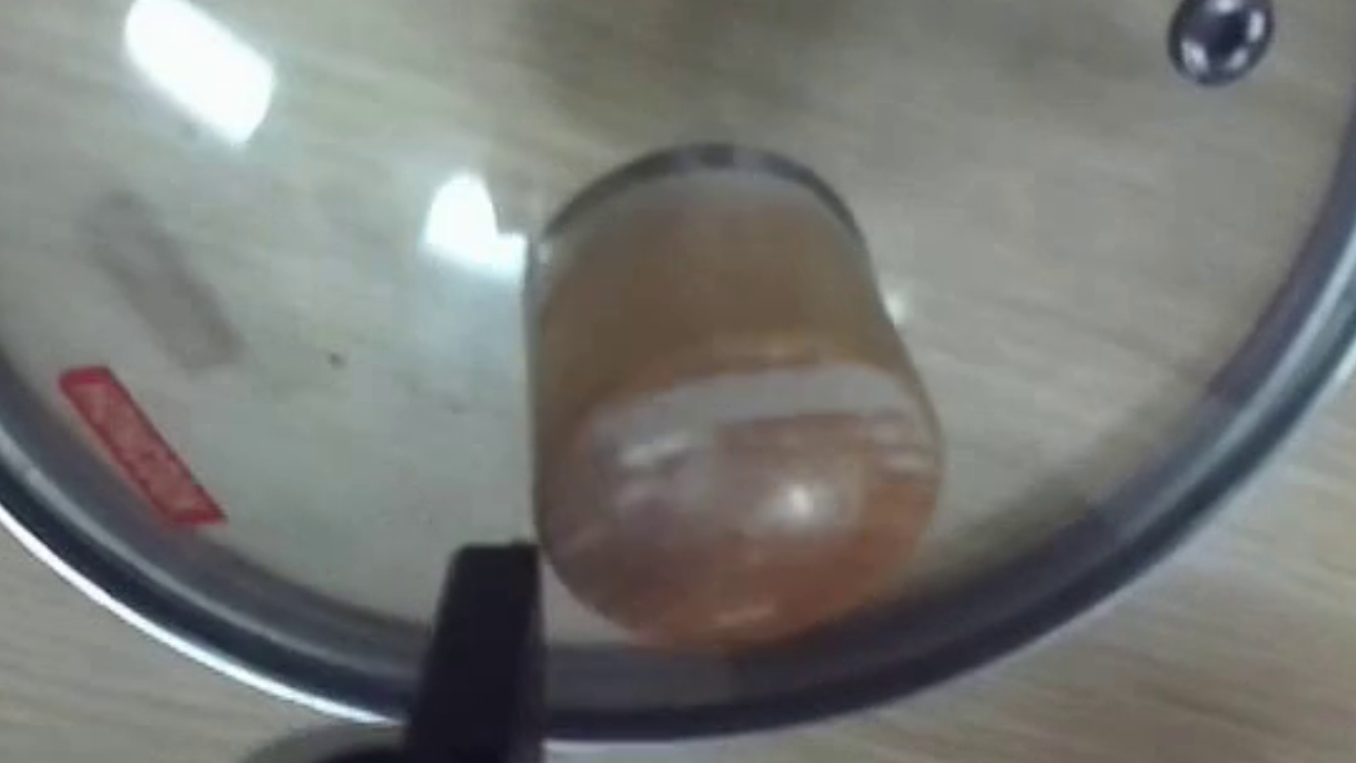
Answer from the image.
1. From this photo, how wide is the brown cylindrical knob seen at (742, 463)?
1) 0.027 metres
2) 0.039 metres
2
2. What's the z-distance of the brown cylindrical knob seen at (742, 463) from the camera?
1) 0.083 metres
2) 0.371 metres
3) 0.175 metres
3
